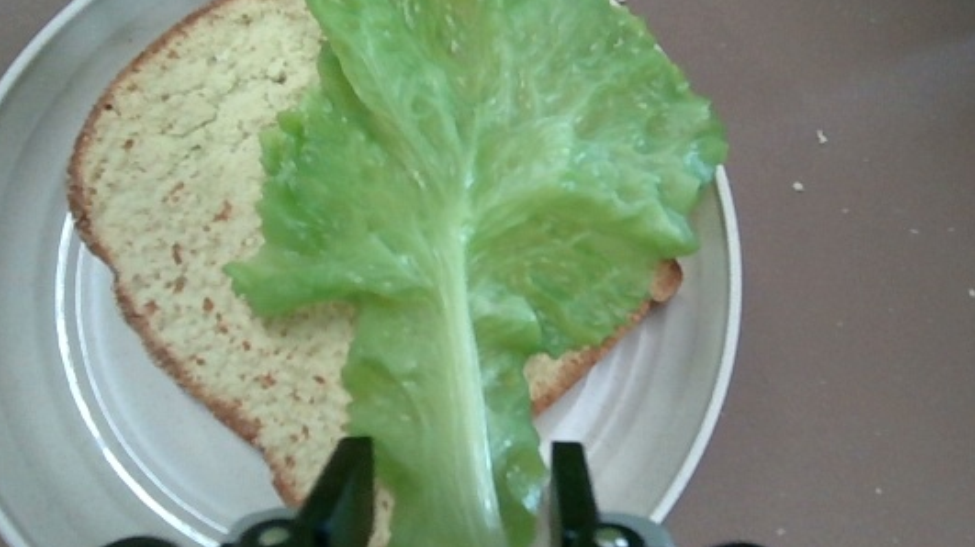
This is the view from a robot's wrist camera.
1. To drag a cursor across this photo from the lettuce at pixel (x=493, y=166) to the bread at pixel (x=166, y=169), which way would you move the mouse, left or right?
left
2. To correct an aim that landed on the bread at pixel (x=166, y=169) when the lettuce at pixel (x=493, y=166) was the target, which way in the image should it move, right or left?
right
